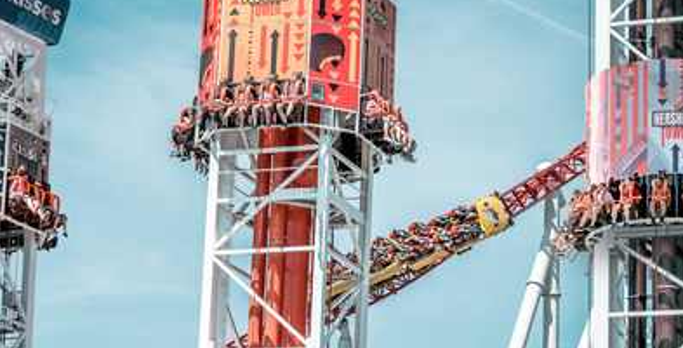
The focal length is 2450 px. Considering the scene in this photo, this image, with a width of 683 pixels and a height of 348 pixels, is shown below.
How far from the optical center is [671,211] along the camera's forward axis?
201 ft

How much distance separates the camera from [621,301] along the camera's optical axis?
206 feet

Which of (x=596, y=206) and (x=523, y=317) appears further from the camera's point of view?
(x=523, y=317)

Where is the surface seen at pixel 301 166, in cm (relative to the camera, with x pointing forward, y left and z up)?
(6587, 107, 21)

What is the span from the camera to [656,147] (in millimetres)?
62511

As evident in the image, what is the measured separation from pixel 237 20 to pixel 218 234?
5.98 meters

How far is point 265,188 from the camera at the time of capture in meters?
67.6

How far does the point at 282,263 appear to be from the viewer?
219 ft

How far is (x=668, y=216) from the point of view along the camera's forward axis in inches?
2409

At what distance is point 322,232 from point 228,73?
18.3 ft

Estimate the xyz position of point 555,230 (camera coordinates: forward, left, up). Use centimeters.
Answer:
(7290, -635, -168)

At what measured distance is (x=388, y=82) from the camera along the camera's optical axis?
6927 centimetres

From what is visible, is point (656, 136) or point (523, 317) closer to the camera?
point (656, 136)

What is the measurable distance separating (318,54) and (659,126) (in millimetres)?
9924

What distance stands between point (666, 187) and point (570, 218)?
2723 millimetres

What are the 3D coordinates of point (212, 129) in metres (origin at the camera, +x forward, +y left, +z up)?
(66.74, 3.50, 1.21)

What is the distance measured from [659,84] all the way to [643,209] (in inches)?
136

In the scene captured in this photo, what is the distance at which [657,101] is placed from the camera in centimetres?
6277

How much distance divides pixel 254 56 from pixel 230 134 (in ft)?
7.48

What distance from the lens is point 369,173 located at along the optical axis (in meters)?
68.4
